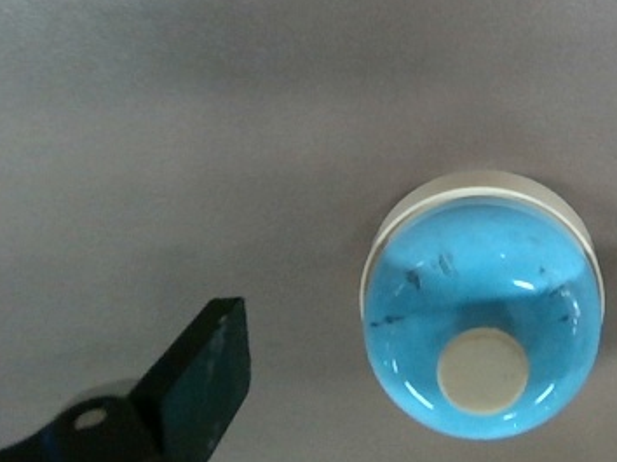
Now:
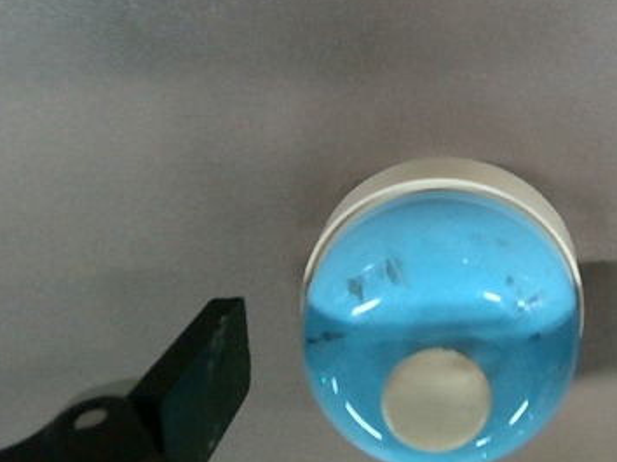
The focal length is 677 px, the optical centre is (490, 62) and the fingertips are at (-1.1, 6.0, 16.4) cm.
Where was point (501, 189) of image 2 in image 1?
[531, 195]
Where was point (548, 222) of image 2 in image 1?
[571, 223]
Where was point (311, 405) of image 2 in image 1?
[359, 386]
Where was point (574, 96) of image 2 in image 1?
[592, 116]
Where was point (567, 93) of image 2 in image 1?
[585, 113]
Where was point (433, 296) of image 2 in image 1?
[478, 285]
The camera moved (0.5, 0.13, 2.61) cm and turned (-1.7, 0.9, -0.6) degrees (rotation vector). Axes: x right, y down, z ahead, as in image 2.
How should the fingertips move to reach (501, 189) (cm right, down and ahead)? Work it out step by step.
Same point in image 1: (531, 195)
Lens distortion: small
Without the rotation = (531, 195) rotated by (1.7, -0.9, 0.6) degrees = (519, 175)
Disparity in x = 519 - 501 = 18 px
Pixels from centre = 519 - 490 = 29 px
Depth = (focal length * move right - pixels from centre * move ahead) / disparity = (677 * 0.5 - 29 * 2.61) / 18 = (338.5 - 75.69) / 18 = 262.81 / 18 = 14.6 cm
Right of the camera = (x - centre x) * depth / focal length = (501 - 490) * 14.6 / 677 = 0.2 cm
Down from the camera = (y - centre y) * depth / focal length = (189 - 62) * 14.6 / 677 = 2.7 cm
Offset = (right, down, depth) - fingertips = (0.2, 2.7, 14.6) - (-1.1, 6.0, 16.4) = (1.3, -3.3, -1.8) cm
If I closed now, would that point be between the fingertips? no
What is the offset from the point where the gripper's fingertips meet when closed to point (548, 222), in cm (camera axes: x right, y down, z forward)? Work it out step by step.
Same point in image 1: (571, 223)
Lens distortion: small
Without the rotation = (571, 223) rotated by (1.7, -0.9, 0.6) degrees = (558, 202)
Disparity in y = 202 - 222 = -20 px
Pixels from centre = 202 - 62 = 140 px
Depth = (focal length * move down - pixels from centre * move ahead) / disparity = (677 * 0.13 - 140 * 2.61) / (-20) = (88.01 - 365.4) / (-20) = -277.39 / (-20) = 13.9 cm
Right of the camera = (x - centre x) * depth / focal length = (548 - 490) * 13.9 / 677 = 1.2 cm
Down from the camera = (y - centre y) * depth / focal length = (222 - 62) * 13.9 / 677 = 3.3 cm
Offset = (right, down, depth) - fingertips = (1.2, 3.3, 13.9) - (-1.1, 6.0, 16.4) = (2.3, -2.7, -2.5) cm
If I closed now, would that point be between the fingertips? no
